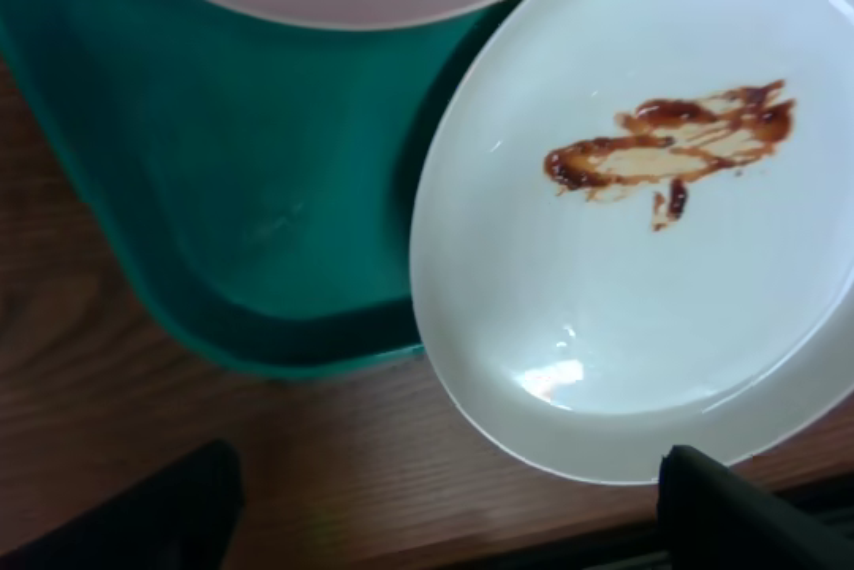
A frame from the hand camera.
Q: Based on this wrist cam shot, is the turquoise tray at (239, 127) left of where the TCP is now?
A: Yep
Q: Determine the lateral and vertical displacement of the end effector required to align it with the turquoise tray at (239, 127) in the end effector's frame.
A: Left: 0.061 m / up: 0.048 m
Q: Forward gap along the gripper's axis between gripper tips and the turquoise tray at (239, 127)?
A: Around 0.084 m
